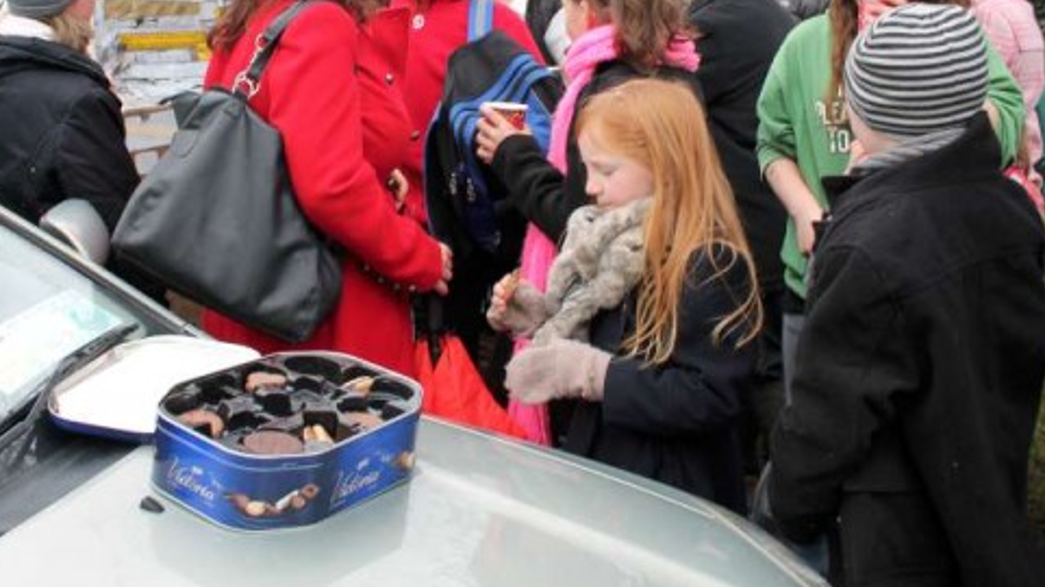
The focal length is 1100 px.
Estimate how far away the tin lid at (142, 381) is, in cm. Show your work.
Endpoints: (48, 411), (258, 355)
True span ≈ 34.7 cm
Span in the image = √((258 − 48)² + (411 − 355)²) = 217 px
Distance from the camera = focal length × true span / span in the image = 1100 × 34.7 / 217 = 175.9 cm
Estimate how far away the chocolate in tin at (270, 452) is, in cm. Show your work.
Endpoints: (153, 436), (417, 436)
True span ≈ 37.9 cm
Span in the image = 417 − 153 = 264 px
Distance from the camera = focal length × true span / span in the image = 1100 × 37.9 / 264 = 157.9 cm
